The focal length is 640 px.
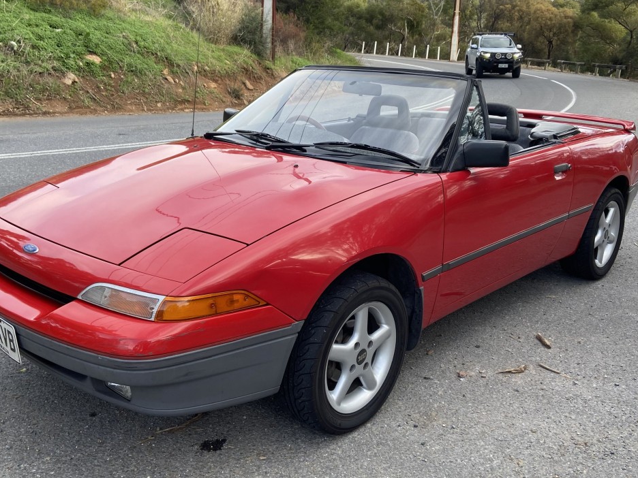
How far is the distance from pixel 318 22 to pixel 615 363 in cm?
2261

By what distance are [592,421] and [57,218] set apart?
8.07ft

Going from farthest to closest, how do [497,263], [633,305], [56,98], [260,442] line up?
[56,98], [633,305], [497,263], [260,442]

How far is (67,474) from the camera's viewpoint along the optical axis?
90.8 inches

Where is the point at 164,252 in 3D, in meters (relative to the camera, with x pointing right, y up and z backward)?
(-0.55, -0.05, -2.26)

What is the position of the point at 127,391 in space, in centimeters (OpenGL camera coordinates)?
(-65, -52, -216)

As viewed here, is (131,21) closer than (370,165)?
No

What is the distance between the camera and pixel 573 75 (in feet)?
107

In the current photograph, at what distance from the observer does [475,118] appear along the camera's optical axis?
3484mm

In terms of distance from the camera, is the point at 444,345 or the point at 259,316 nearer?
the point at 259,316

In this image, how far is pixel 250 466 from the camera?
243 centimetres

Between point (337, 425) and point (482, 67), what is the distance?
27.0 metres

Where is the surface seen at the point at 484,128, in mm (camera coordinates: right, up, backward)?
(932, 623, -3627)

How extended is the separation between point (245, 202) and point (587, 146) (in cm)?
265

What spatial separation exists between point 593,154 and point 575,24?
60099 mm

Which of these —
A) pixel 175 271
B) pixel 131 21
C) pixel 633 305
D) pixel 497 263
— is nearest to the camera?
pixel 175 271

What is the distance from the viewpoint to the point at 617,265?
5.00 meters

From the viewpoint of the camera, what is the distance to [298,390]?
2.42 m

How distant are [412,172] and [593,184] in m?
1.85

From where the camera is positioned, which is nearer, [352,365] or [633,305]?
[352,365]

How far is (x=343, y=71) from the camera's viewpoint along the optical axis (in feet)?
12.3

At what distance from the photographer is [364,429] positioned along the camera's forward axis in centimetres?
272

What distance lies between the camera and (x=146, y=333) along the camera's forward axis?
2.04 meters
